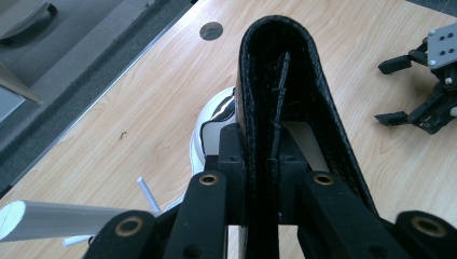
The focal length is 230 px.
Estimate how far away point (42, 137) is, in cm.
116.3
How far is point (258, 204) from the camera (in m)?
0.08
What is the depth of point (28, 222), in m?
0.12
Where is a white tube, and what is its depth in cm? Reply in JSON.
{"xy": [47, 219], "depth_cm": 13.2}
